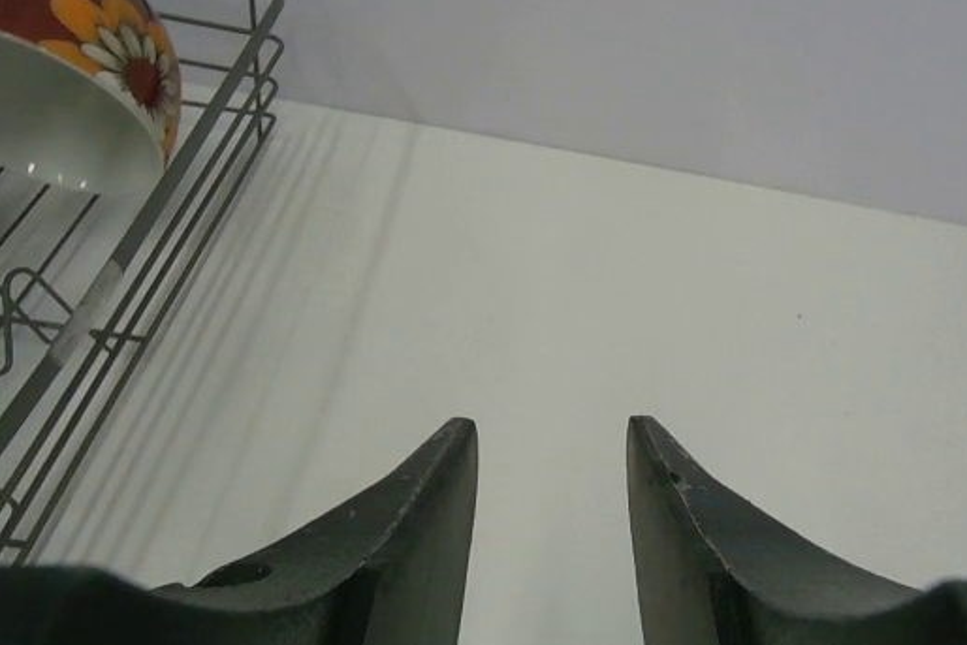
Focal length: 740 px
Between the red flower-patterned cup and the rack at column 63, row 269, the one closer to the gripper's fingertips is the red flower-patterned cup.
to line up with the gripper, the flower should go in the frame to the right.
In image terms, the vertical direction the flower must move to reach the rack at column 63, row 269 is down.
